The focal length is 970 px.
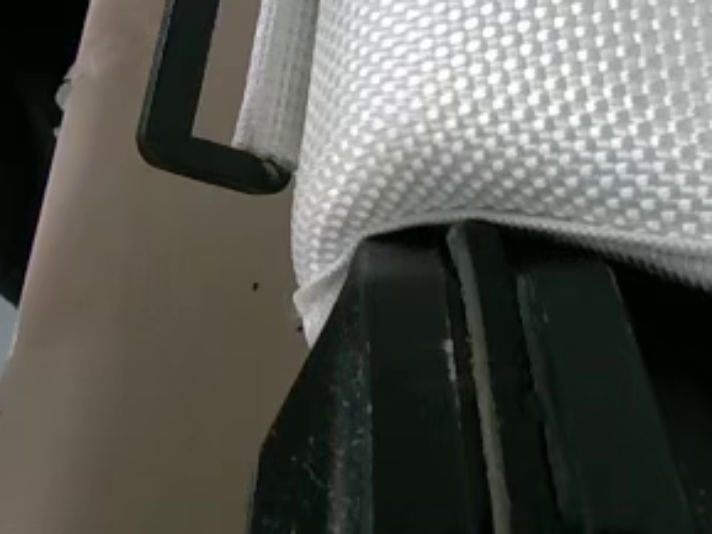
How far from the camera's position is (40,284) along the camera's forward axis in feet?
0.653

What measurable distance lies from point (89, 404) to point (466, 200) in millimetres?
121

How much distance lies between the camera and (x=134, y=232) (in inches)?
7.48

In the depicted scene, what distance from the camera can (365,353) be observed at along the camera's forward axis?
0.211ft

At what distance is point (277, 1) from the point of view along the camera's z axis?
4.39 inches

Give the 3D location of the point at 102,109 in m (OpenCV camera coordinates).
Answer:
(-0.056, -0.036, 0.213)

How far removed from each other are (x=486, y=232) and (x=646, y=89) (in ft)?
0.052

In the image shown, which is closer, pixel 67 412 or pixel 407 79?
pixel 407 79

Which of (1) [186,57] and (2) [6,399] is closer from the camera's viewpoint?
(1) [186,57]

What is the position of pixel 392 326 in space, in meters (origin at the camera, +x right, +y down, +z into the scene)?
(0.002, 0.004, 0.066)

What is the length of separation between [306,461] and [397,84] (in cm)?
2.9

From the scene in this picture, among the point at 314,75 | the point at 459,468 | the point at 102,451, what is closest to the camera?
the point at 459,468

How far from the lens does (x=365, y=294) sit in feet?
0.226

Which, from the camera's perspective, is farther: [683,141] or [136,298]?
[136,298]

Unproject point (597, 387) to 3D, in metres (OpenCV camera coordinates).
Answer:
(0.015, 0.007, 0.062)

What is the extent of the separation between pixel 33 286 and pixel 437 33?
0.146 metres

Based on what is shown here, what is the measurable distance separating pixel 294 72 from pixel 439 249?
4.2 centimetres

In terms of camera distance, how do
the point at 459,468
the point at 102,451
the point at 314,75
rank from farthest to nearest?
1. the point at 102,451
2. the point at 314,75
3. the point at 459,468

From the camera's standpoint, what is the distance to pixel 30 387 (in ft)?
0.613

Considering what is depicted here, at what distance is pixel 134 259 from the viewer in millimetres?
187

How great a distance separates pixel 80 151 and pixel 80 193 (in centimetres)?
1.2

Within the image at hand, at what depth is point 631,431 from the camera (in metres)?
0.060

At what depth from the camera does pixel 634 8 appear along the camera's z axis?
0.070 m
